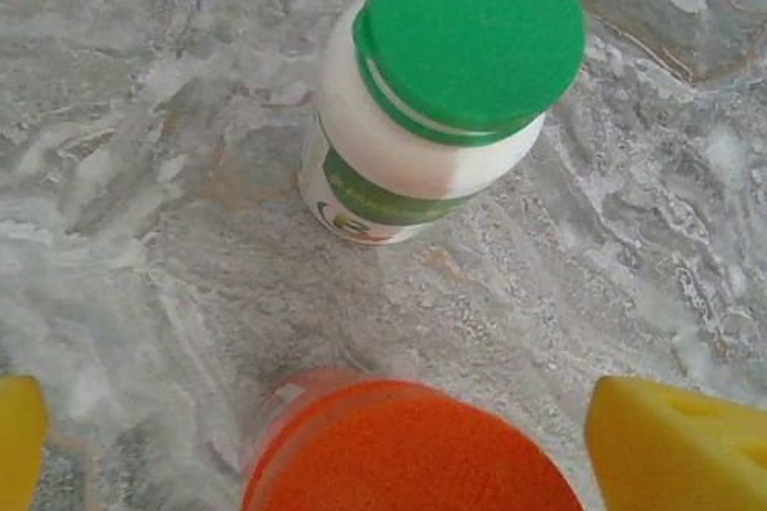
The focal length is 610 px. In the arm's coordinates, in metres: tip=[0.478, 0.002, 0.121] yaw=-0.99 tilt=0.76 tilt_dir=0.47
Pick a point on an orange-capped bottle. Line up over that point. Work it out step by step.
Orange-capped bottle: pixel (415, 484)
Where the gripper would land: (314, 411)
Error right in the picture: about 0.013 m
Error up in the picture: about -0.009 m
Picture right, in the arm's axes = (cos(yaw), sin(yaw)) = (cos(-0.99), sin(-0.99)) = (0.549, -0.836)
Picture up, in the arm's axes = (-sin(yaw), cos(yaw)) = (0.836, 0.549)
Move = error right * picture right + error up * picture up = 0.013 * (0.549, -0.836) + (-0.009) * (0.836, 0.549) = (0.000, -0.016) m
Goal = tip + move = (0.478, 0.002) + (0.000, -0.016) = (0.478, -0.014) m
Distance to move = sqrt(0.000^2 + (-0.016)^2) = 0.016 m
Lined up already (within 0.02 m)? 0.016 < 0.02, so yes
